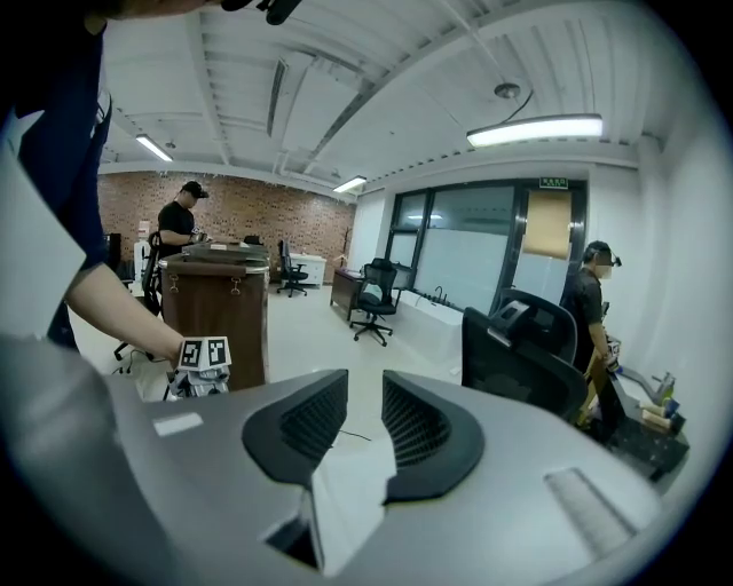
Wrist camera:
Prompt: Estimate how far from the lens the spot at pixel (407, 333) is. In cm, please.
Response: around 238.1 centimeters

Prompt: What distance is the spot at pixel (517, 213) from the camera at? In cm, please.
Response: around 178.5 centimeters

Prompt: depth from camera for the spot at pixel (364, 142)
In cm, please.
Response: around 224.1 centimeters

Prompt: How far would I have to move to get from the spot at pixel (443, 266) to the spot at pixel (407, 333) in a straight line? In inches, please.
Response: around 52.6 inches

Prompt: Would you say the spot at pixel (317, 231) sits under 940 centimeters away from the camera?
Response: yes

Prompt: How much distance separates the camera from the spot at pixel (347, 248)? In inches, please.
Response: around 192.0 inches

